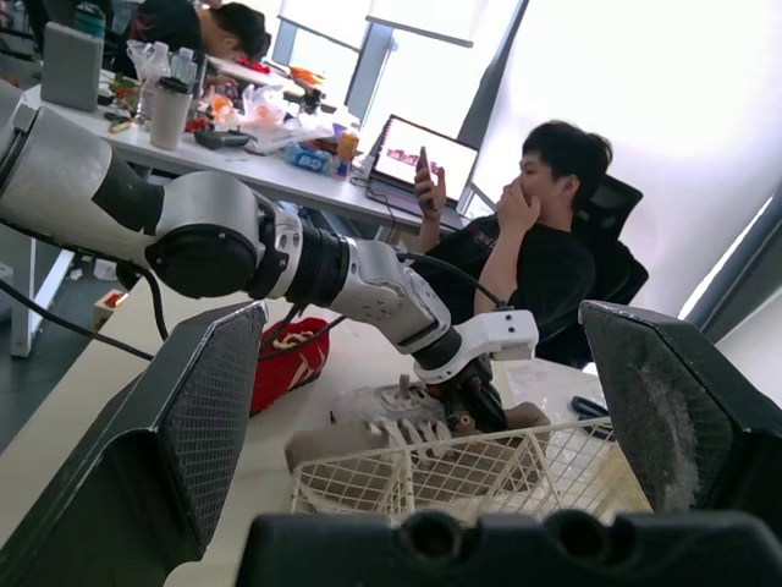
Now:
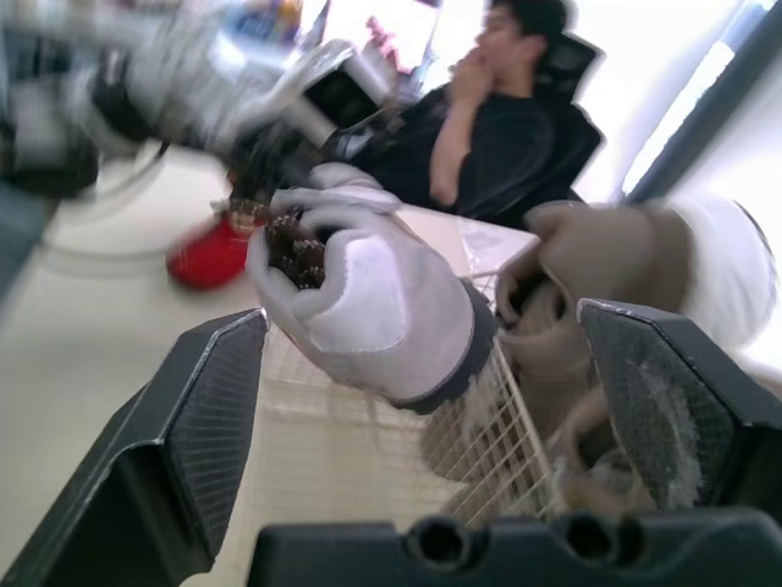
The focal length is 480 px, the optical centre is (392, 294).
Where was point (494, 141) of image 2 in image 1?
[537, 273]
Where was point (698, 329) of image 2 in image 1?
on the gripper
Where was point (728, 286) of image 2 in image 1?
out of view
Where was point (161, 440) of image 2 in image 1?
on the gripper
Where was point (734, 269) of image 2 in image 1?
out of view
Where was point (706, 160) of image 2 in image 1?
[763, 301]
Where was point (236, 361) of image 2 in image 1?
on the gripper
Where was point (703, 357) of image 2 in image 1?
on the gripper
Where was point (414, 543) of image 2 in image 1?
on the gripper
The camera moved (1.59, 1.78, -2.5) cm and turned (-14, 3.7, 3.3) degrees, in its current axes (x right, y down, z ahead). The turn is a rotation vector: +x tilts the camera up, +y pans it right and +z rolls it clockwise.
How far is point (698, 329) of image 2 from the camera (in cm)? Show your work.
Match in image 1: it moves with the camera, so can't triangulate
Depth by eye ≈ 7.6 cm
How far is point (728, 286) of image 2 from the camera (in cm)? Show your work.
Match in image 1: out of view, so can't triangulate
Depth by eye ≈ 20.8 cm
